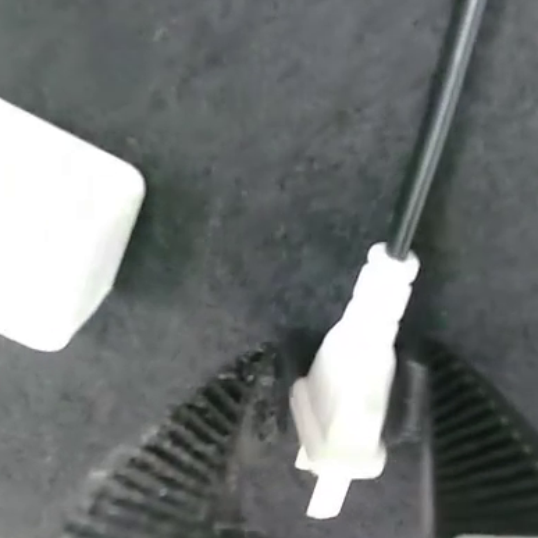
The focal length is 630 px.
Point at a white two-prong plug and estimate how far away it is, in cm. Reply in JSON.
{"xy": [349, 406], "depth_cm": 11.2}
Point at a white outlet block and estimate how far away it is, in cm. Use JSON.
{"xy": [6, 216], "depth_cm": 10.0}
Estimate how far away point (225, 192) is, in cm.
10.7
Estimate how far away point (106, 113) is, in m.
0.101
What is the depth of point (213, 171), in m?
0.105
